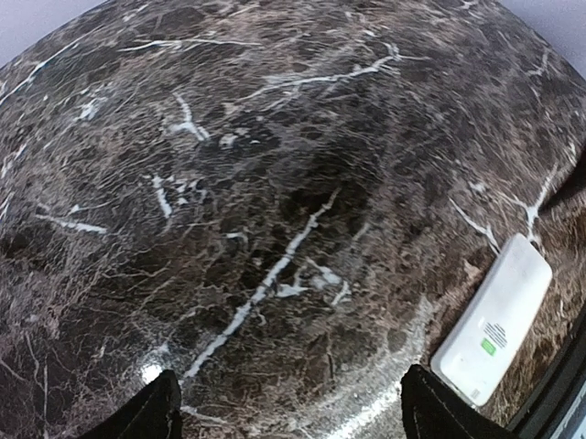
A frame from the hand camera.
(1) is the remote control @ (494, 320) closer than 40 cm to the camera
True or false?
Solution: True.
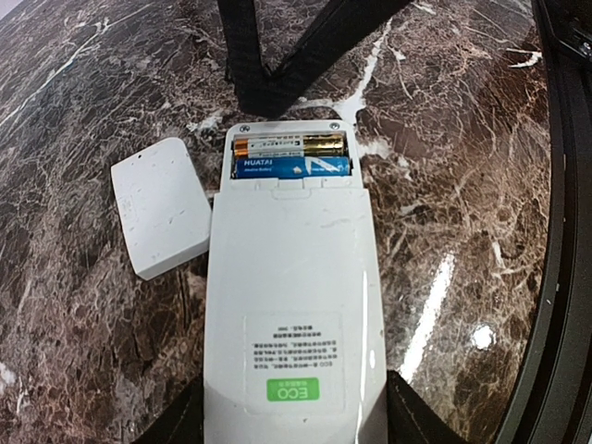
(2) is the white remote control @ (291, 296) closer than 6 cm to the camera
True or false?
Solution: False.
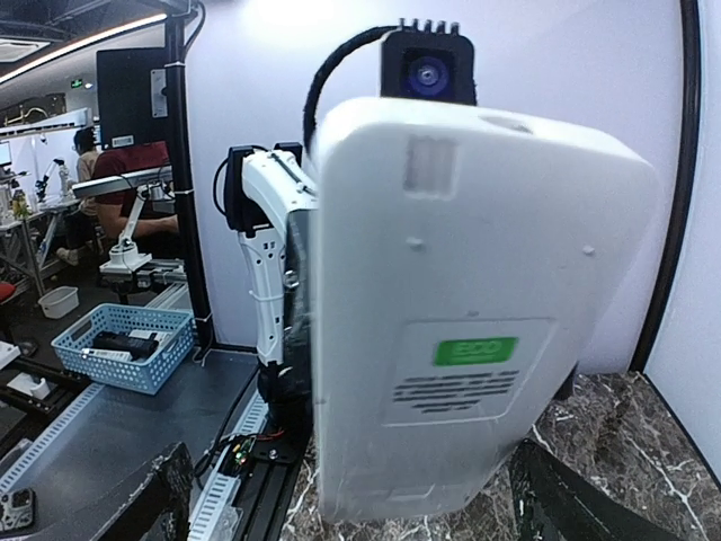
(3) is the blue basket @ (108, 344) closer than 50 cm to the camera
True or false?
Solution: False.
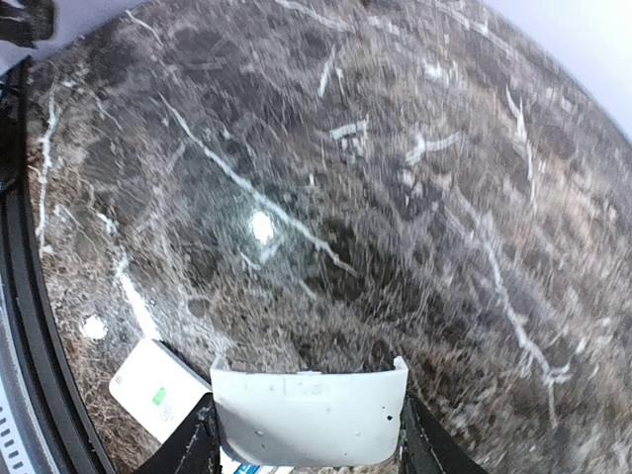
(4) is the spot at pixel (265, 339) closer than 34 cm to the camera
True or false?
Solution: True.
